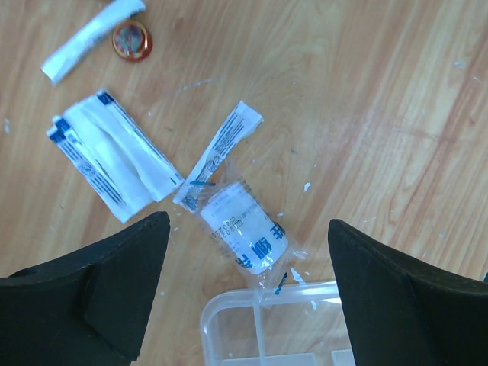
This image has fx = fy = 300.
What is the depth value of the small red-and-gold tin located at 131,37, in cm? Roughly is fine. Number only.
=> 20
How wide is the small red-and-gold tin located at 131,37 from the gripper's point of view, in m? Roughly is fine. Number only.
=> 0.03
